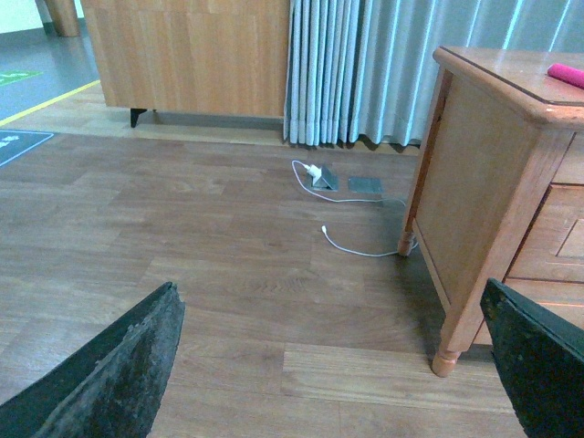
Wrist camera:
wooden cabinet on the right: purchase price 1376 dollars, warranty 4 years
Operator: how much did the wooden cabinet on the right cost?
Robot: 1376 dollars
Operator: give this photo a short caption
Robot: white cable on a wood-look floor
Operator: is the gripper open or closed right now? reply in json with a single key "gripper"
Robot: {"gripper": "open"}
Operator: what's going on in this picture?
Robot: a robot gripper's dark jaws frame a room with a wood-look floor, a wooden cabinet on the right, a pale blue curtain and a white cable lying on the ground.
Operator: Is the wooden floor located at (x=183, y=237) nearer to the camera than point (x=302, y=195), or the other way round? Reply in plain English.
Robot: the wooden floor located at (x=183, y=237)
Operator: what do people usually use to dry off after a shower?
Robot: a towel
